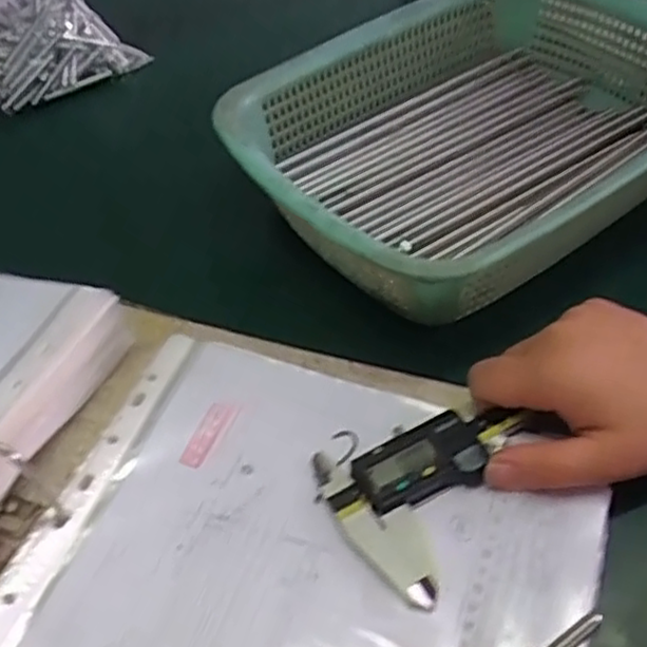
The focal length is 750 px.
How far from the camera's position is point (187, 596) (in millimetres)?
322

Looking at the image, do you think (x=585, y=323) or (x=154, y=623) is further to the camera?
(x=585, y=323)

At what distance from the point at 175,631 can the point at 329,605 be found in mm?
64

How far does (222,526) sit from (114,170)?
0.40 meters

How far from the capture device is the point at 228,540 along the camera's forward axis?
0.34m

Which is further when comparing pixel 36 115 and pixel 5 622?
pixel 36 115

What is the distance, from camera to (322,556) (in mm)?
325

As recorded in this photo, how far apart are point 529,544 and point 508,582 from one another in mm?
20

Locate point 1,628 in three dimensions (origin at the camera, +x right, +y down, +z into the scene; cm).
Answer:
(-13.3, 12.6, 31.6)

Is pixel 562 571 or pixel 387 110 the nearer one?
pixel 562 571

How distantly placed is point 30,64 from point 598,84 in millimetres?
429

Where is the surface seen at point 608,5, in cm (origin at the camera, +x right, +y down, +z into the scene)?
(20.2, -22.5, 51.6)

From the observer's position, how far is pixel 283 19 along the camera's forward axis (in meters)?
1.54

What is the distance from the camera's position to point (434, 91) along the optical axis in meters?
0.55

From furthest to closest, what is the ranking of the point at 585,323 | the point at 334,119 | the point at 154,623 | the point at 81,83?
the point at 81,83 → the point at 334,119 → the point at 585,323 → the point at 154,623

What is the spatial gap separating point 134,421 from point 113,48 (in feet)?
1.22

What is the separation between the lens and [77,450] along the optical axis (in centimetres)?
38.6

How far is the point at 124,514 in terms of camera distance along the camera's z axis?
1.139 feet

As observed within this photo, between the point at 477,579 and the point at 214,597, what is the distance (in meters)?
0.11

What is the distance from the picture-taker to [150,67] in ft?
2.06

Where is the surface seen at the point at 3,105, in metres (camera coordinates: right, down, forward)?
(-0.249, -0.171, 0.581)

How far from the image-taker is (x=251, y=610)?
12.45 inches

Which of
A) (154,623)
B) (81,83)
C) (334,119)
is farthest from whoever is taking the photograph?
(81,83)
